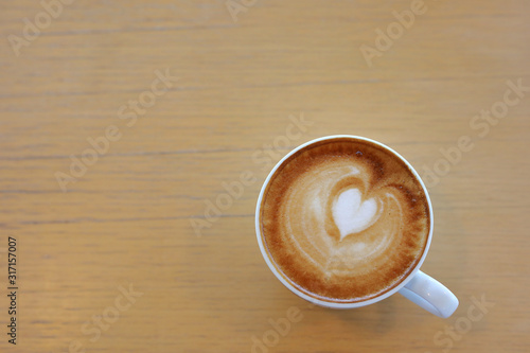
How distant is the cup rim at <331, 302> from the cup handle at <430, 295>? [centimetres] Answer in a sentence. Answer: distance from the cup handle at <430, 295> to the cup rim at <331, 302> is roughly 5.3 centimeters
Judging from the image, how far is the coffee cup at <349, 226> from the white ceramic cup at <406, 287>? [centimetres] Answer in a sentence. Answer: Taking depth into account, the coffee cup at <349, 226> and the white ceramic cup at <406, 287> are 4.5 centimeters apart.
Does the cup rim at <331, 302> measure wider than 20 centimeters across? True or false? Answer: False
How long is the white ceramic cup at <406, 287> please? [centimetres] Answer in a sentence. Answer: The length of the white ceramic cup at <406, 287> is about 12.1 centimeters.
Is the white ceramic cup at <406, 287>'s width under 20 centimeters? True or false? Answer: True
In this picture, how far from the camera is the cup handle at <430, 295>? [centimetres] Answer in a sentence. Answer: The range from the camera to the cup handle at <430, 295> is 35.9 centimeters.
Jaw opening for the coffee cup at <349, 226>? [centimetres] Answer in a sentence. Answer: To fit around the coffee cup at <349, 226>, the fingers should spread 9.4 centimeters.
